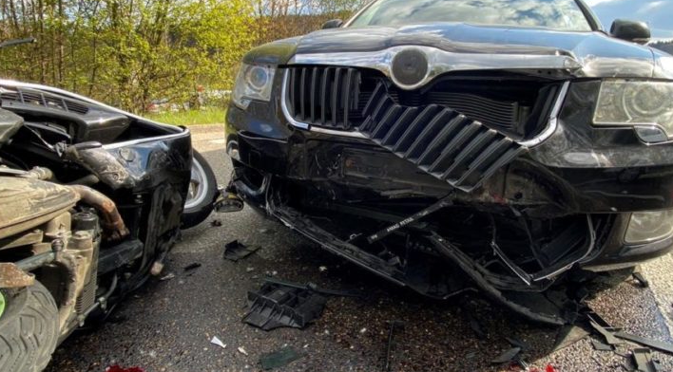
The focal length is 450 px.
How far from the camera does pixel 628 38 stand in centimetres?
262

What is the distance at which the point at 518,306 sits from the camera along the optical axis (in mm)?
1745

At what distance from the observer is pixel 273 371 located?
1.69 meters

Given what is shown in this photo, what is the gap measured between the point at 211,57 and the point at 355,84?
371 inches

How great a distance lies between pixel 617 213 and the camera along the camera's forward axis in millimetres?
1610

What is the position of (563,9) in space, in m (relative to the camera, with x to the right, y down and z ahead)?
(1.48, -1.15, 2.84)

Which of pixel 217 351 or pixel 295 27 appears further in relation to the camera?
pixel 295 27

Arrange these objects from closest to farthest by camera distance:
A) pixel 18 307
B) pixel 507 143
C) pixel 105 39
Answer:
pixel 18 307
pixel 507 143
pixel 105 39

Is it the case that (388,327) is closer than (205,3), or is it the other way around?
(388,327)

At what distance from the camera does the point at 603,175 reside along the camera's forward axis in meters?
1.54

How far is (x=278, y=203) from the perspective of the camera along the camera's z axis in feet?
7.25

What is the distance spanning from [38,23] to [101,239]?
8.18 meters

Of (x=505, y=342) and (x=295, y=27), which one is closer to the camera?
(x=505, y=342)

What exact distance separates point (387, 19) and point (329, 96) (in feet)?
4.89

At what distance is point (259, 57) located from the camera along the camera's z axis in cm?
226

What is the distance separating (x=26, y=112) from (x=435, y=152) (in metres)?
1.56

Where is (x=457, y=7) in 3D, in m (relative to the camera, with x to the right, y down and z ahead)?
(0.81, -1.19, 2.94)

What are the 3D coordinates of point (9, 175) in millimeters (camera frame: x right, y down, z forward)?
(-919, -33, 1323)

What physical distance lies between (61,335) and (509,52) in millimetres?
1792

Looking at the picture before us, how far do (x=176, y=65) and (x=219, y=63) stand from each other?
101 centimetres

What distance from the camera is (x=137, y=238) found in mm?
1988

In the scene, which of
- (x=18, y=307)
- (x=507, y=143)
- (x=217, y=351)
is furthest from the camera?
(x=217, y=351)

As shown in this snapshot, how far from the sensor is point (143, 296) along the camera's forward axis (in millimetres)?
2250
